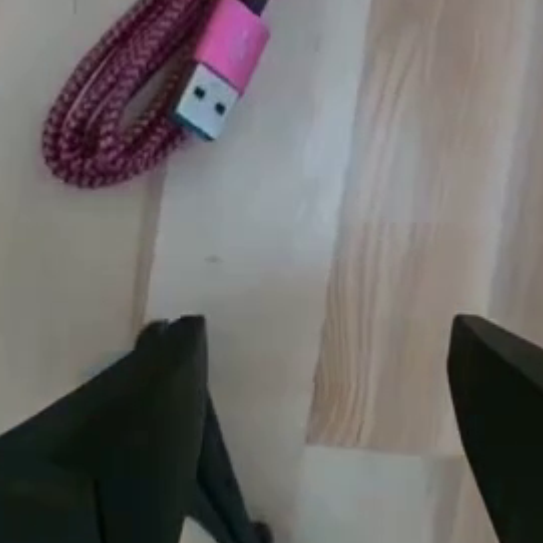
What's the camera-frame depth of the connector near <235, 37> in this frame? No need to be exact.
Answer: 5 inches
